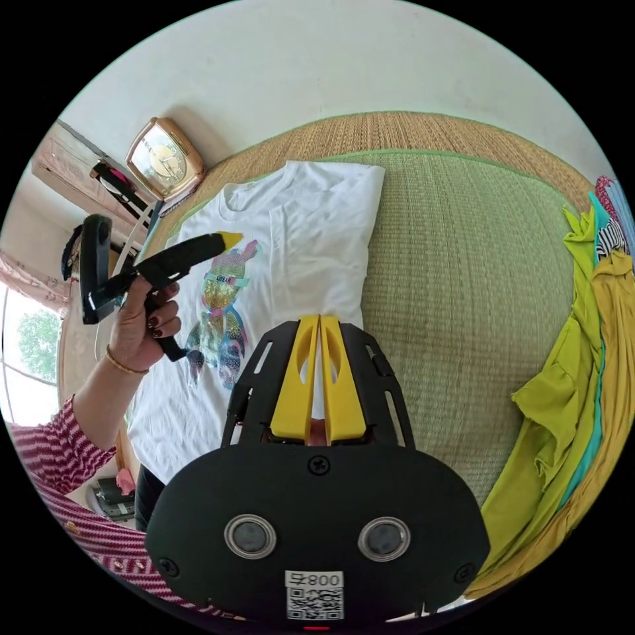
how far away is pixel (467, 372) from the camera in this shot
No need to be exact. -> Estimated at 15 cm.
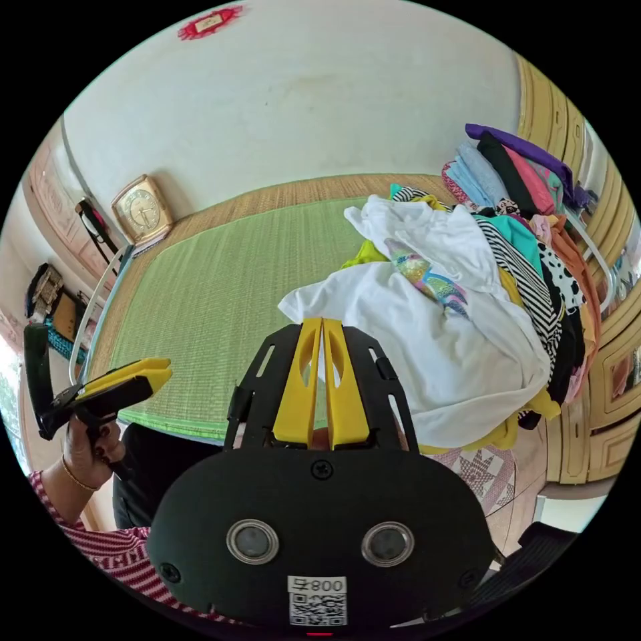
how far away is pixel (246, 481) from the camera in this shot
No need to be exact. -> Estimated at 4 cm.
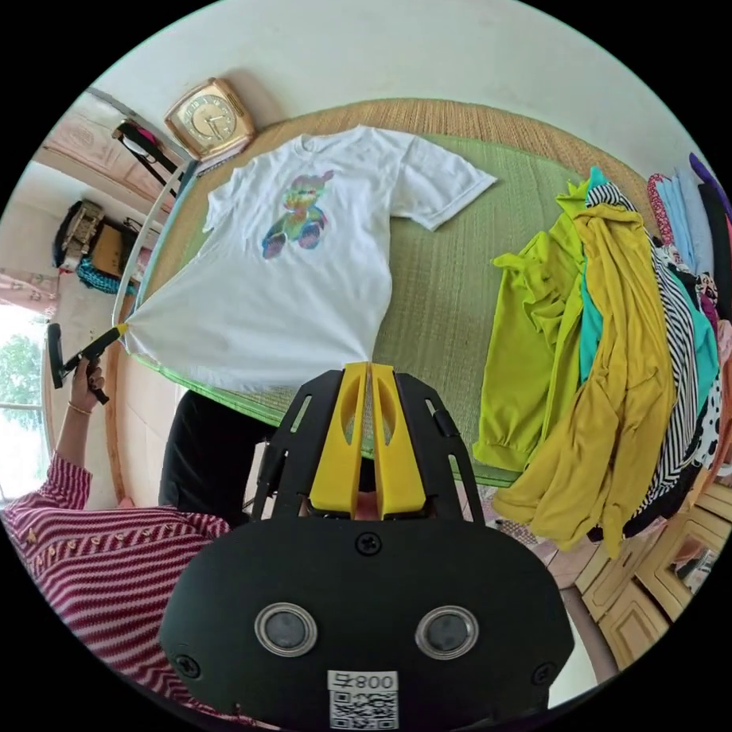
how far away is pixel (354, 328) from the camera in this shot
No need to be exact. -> Estimated at 38 cm.
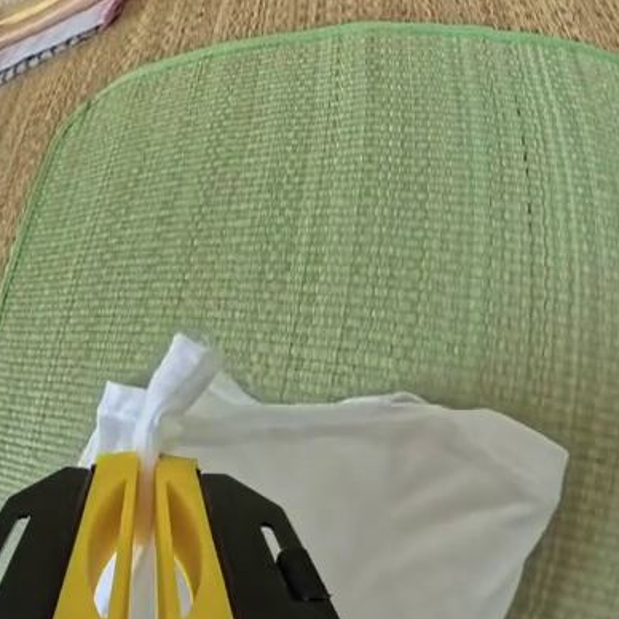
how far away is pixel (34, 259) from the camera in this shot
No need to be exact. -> Estimated at 42 cm.
